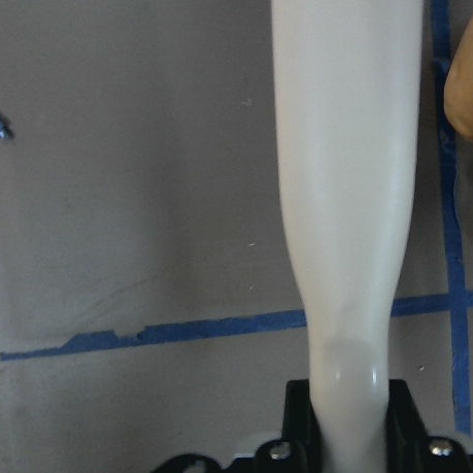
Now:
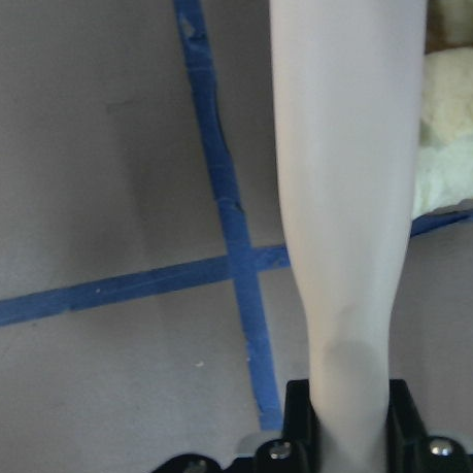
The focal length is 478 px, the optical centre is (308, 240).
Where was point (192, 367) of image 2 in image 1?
[413, 370]
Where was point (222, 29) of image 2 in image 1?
[466, 139]
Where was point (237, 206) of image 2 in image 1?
[459, 260]
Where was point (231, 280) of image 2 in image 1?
[448, 311]
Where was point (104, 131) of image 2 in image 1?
hidden
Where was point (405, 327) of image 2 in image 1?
out of view
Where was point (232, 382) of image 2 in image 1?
[439, 384]
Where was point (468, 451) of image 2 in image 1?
on the gripper
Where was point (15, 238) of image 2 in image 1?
hidden
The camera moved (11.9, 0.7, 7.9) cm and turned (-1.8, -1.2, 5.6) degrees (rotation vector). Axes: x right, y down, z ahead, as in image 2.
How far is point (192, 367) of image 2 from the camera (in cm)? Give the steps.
In image 1: (413, 370)
Lens distortion: small
With the camera's turn undone = (413, 370) rotated by (1.8, 1.2, -5.6) degrees = (434, 343)
Parallax in x = 434 − 192 = 242 px
Pixels from centre = 434 − 308 = 126 px
Depth = (focal length × move right − pixels from centre × move ahead) / parallax = (478 × 11.9 − 126 × 7.9) / 242 = (5688.2 − 995.4) / 242 = 4692.8 / 242 = 19.4 cm
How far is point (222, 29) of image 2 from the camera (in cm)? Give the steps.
In image 1: (466, 139)
Lens distortion: small
With the camera's turn undone = (466, 139) rotated by (1.8, 1.2, -5.6) degrees = (467, 107)
Parallax in x = 467 − 222 = 245 px
Pixels from centre = 467 − 308 = 159 px
Depth = (focal length × move right − pixels from centre × move ahead) / parallax = (478 × 11.9 − 159 × 7.9) / 245 = (5688.2 − 1256.1) / 245 = 4432.1 / 245 = 18.1 cm
